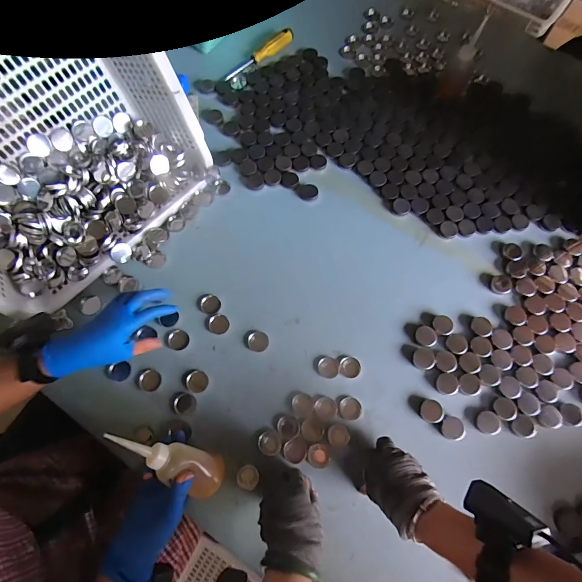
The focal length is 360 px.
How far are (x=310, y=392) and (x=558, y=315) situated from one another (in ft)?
1.464

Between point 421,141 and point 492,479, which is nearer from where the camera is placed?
point 492,479

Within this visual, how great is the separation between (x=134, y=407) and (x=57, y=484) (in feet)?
0.560

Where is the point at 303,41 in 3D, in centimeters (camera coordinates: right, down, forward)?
(2.9, -57.9, 83.8)

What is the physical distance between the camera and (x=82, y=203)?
0.631m

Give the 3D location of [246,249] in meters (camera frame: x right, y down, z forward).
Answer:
(-0.081, -0.075, 0.657)

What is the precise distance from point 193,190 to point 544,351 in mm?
685

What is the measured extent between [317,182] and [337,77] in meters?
0.287

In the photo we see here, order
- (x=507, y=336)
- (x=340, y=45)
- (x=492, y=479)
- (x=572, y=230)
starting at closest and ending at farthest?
(x=492, y=479) < (x=507, y=336) < (x=572, y=230) < (x=340, y=45)

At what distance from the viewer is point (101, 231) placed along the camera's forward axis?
649mm

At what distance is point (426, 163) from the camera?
726mm

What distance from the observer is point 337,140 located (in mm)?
739

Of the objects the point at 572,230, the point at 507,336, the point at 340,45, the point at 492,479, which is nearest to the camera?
the point at 492,479

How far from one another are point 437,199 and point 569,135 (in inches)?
11.11

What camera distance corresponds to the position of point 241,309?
61.8cm

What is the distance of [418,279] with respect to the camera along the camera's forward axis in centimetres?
65.8

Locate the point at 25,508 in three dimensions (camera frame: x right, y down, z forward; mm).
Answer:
(-382, 313, 520)

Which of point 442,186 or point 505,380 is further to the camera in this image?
point 442,186

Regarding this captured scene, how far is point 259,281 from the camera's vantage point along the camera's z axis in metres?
0.633

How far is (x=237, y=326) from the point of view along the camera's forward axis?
0.609 meters

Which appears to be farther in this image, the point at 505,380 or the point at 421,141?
the point at 421,141

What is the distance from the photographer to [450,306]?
0.641 meters

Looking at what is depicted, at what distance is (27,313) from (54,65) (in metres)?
0.382
